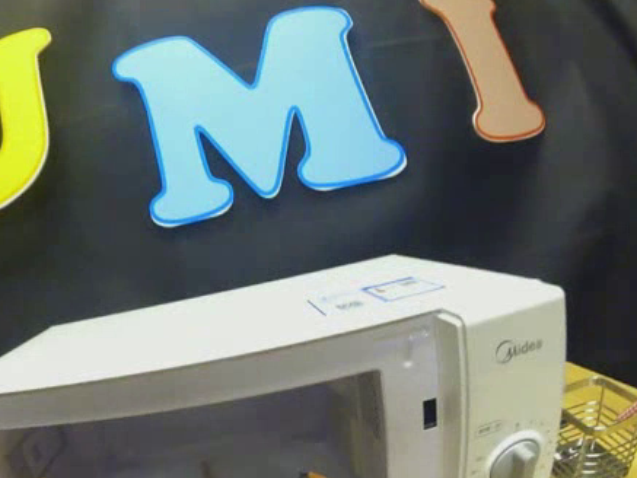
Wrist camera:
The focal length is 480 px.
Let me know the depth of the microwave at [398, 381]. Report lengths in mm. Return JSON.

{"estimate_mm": 233}

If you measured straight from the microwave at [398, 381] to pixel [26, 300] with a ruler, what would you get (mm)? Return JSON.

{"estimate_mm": 535}

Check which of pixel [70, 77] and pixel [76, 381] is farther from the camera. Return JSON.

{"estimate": "pixel [70, 77]"}

